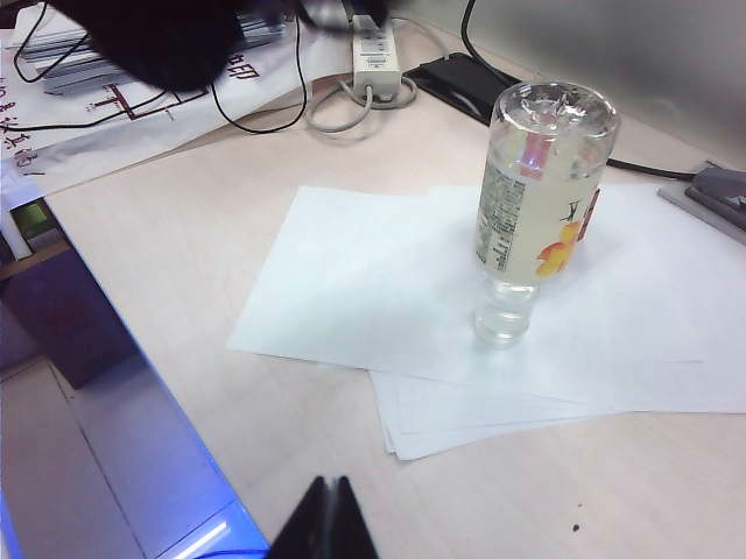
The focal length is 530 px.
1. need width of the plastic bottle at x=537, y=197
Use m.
0.063
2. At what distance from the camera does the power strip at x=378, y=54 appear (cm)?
67.3
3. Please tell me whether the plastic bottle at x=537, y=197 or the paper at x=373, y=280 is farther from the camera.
paper
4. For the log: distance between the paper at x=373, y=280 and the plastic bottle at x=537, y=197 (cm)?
20.7
